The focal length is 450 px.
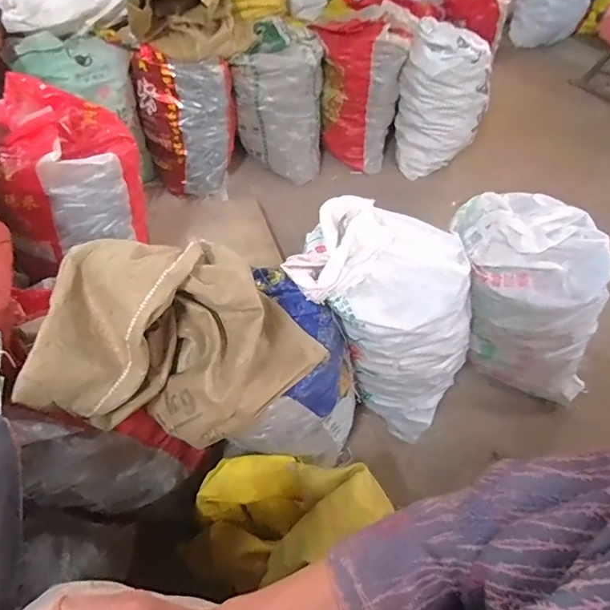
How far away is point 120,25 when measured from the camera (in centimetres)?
118.6

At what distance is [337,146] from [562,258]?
96.0cm

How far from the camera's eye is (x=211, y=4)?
1087mm

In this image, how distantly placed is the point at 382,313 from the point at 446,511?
15.67 inches

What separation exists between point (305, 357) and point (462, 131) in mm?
1216

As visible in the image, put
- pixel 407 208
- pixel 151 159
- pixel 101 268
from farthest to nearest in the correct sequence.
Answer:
pixel 407 208
pixel 151 159
pixel 101 268

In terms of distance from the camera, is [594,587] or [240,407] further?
[240,407]

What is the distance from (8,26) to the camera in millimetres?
1066

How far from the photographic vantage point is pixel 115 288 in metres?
0.522

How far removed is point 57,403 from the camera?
1.692ft

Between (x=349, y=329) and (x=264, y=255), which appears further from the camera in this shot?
(x=264, y=255)

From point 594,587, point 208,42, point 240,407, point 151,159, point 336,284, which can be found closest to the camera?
point 594,587

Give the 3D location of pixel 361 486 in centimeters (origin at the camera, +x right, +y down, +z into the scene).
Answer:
(8.4, 27.6, 69.9)

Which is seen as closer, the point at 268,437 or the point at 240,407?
the point at 240,407

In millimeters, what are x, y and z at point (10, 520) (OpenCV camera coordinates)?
(-268, 196, 398)

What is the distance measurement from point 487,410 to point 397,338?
53.8cm

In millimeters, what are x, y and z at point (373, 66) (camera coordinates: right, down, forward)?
(203, -711, 1358)

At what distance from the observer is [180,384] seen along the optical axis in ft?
1.935

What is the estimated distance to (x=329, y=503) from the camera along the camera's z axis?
2.216ft

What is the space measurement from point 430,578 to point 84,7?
1.379 metres

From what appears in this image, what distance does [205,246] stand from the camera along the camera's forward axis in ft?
2.120

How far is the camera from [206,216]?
55.85 inches

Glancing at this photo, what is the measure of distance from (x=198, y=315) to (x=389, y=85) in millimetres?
1167
